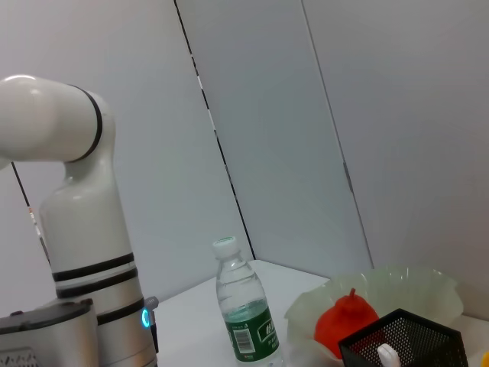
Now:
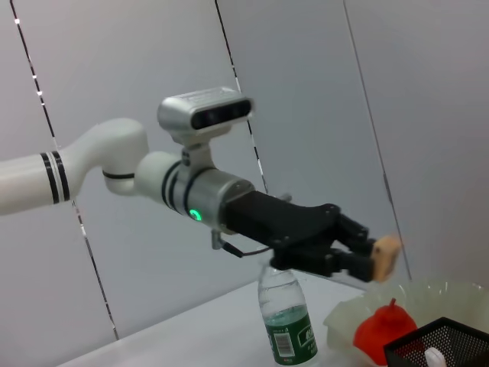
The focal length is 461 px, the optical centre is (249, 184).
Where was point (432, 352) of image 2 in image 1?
[385, 348]
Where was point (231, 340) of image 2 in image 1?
[194, 336]
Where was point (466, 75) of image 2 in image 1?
[421, 58]
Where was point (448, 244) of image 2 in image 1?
[408, 231]
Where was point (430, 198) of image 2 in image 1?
[389, 185]
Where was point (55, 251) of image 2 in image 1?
[6, 251]
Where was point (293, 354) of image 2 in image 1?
[253, 350]
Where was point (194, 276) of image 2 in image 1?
[157, 271]
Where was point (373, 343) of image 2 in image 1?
[333, 336]
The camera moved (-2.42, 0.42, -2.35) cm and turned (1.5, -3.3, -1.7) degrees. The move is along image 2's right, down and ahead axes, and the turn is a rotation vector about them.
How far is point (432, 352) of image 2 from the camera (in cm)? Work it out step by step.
In image 1: (385, 348)
Lens distortion: small
Without the rotation = (385, 348) rotated by (-1.5, 3.3, 1.7) degrees = (411, 369)
Disparity in x = 411 − 432 = -21 px
Pixels from centre = 411 − 249 = 162 px
Depth = (focal length × move right − pixels from centre × move ahead) / disparity = (461 × (-2.42) − 162 × (-2.35)) / (-21) = (-1115.62 − (-380.7)) / (-21) = -734.92 / (-21) = 35.0 cm
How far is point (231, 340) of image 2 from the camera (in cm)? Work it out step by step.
In image 1: (194, 336)
Lens distortion: small
Without the rotation = (194, 336) rotated by (-1.5, 3.3, 1.7) degrees = (216, 347)
Disparity in x = 216 − 231 = -15 px
Pixels from centre = 216 − 249 = -33 px
Depth = (focal length × move right − pixels from centre × move ahead) / disparity = (461 × (-2.42) − (-33) × (-2.35)) / (-15) = (-1115.62 − 77.55) / (-15) = -1193.17 / (-15) = 79.5 cm
